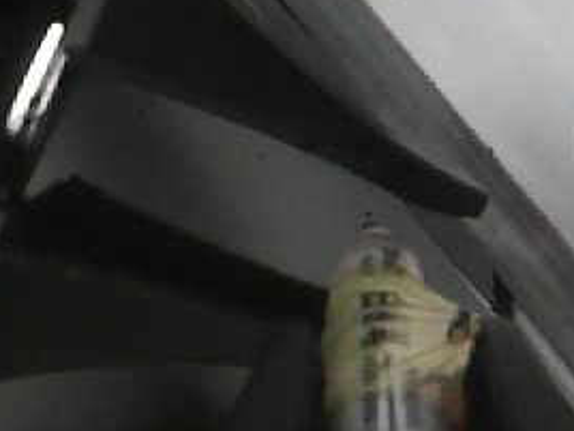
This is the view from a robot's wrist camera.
[request] Which one is closer up, the spot at (x=93, y=318) or the spot at (x=508, y=211)?
(A) the spot at (x=93, y=318)
(B) the spot at (x=508, y=211)
[reply] (A) the spot at (x=93, y=318)
[request] I want to know how far the spot at (x=58, y=234) is from the camera.
(A) 11 centimetres
(B) 26 centimetres
(C) 16 centimetres
(D) 40 centimetres
[reply] (C) 16 centimetres
[request] distance from the spot at (x=144, y=63) to the spot at (x=58, y=234)? Round it.
[reply] 3 centimetres.
[request] Straight-line distance, the spot at (x=508, y=211) to the spot at (x=384, y=159)?
(A) 16 centimetres
(B) 9 centimetres
[reply] (B) 9 centimetres
[request] dist the spot at (x=204, y=84) to the spot at (x=93, y=318)?
(A) 3 centimetres
(B) 6 centimetres
(C) 2 centimetres
(D) 4 centimetres
[reply] (D) 4 centimetres
[request] What's the depth of the spot at (x=384, y=159) in this frame?
(A) 12 centimetres
(B) 25 centimetres
(C) 18 centimetres
[reply] (C) 18 centimetres
[request] In this picture, how far from the camera is the spot at (x=204, y=84)?
(A) 8 centimetres
(B) 11 centimetres
(C) 17 centimetres
[reply] (C) 17 centimetres
[request] What's the depth to the spot at (x=144, y=63)?
(A) 27 centimetres
(B) 10 centimetres
(C) 16 centimetres
(D) 6 centimetres
[reply] (C) 16 centimetres
